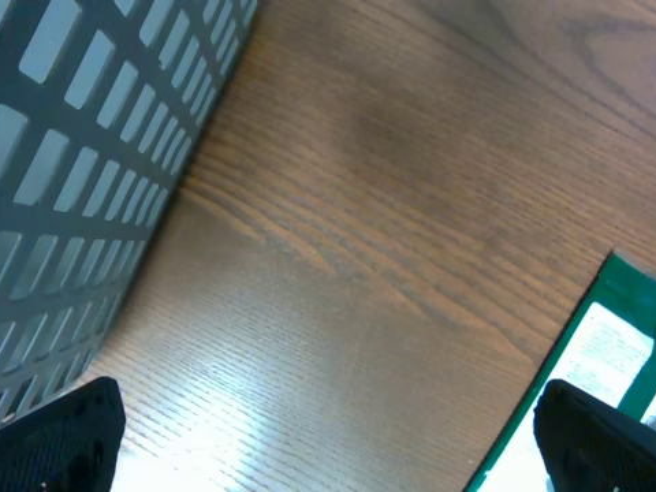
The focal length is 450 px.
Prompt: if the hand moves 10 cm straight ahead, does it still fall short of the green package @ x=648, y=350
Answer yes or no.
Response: Yes

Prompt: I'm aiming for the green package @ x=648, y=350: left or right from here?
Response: Right

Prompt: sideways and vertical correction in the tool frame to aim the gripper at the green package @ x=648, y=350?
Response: Right 23.7 cm, then down 13.8 cm

